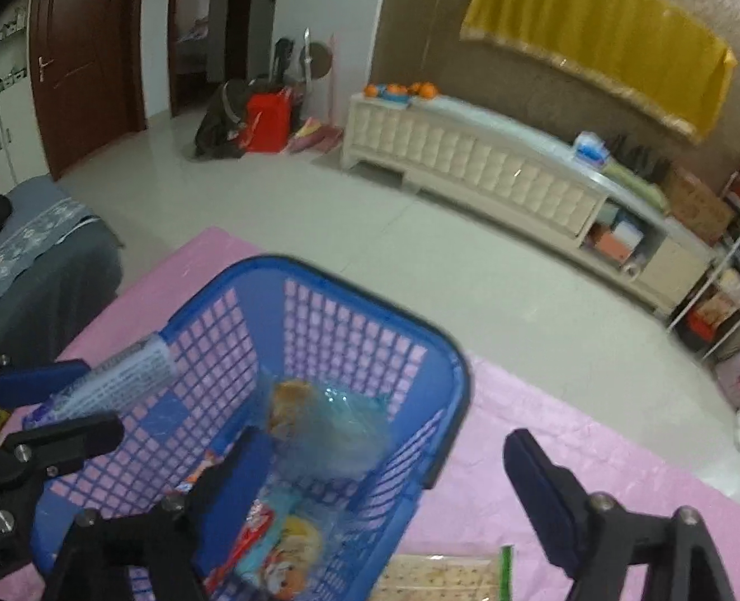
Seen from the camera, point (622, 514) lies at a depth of 0.05 m.
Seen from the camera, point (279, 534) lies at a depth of 0.18 m.
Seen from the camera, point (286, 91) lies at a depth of 1.45 m.
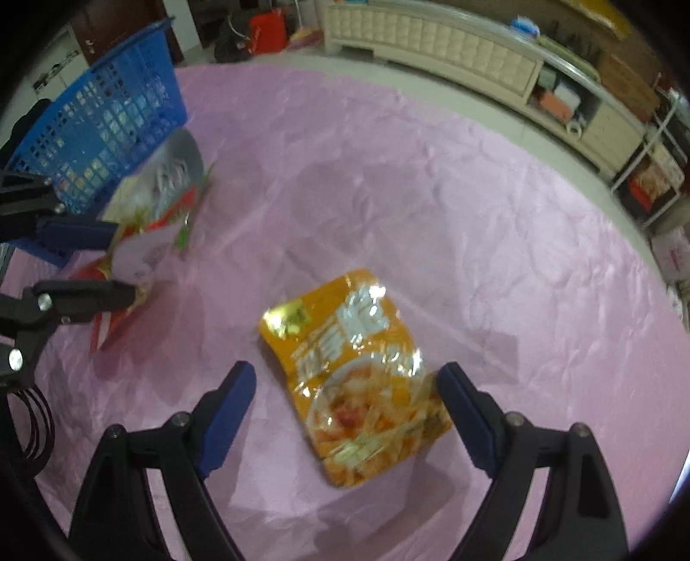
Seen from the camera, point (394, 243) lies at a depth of 0.14 m.
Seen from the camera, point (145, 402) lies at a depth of 0.11 m.
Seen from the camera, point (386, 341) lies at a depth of 0.12 m.
